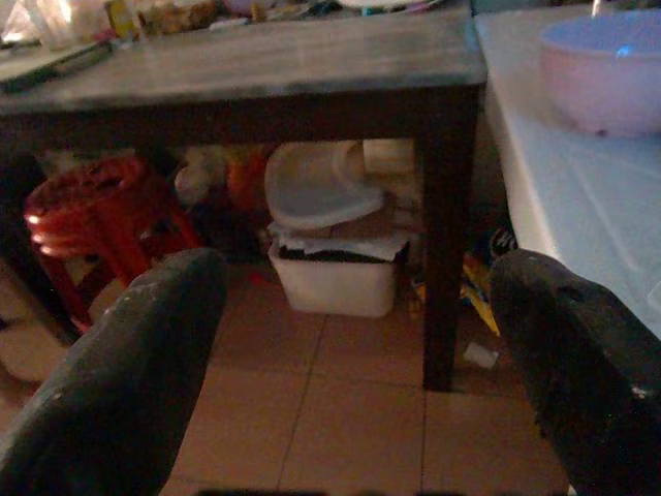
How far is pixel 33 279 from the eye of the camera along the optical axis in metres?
0.987

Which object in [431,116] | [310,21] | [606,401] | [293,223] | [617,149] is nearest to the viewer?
[606,401]

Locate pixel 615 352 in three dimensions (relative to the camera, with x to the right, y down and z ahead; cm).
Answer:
(4.2, 1.6, 6.3)

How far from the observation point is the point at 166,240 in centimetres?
113.9

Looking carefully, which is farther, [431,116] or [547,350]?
[431,116]

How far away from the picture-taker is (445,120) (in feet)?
1.665

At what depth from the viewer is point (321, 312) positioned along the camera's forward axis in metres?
1.109

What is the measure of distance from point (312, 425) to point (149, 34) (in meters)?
0.892

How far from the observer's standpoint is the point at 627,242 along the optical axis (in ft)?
0.718

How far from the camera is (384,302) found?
1.036 m

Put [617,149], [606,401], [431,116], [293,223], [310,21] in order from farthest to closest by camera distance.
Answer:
[293,223] > [310,21] > [431,116] > [617,149] > [606,401]

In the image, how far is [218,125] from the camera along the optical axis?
0.573 metres

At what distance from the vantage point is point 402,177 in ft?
3.463

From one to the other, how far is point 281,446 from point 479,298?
512mm

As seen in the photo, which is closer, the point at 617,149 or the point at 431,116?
the point at 617,149

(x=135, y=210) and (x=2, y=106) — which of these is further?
(x=135, y=210)

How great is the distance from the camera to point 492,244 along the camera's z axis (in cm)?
90.9

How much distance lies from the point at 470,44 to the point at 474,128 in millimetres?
119

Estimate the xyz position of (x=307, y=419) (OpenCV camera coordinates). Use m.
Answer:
(-0.061, 0.368, 0.896)

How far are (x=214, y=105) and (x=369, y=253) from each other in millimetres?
488

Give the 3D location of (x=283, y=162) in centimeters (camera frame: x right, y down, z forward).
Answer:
(-14.5, -23.2, 117.0)

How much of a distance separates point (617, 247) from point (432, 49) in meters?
0.412

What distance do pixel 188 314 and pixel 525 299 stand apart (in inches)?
2.63
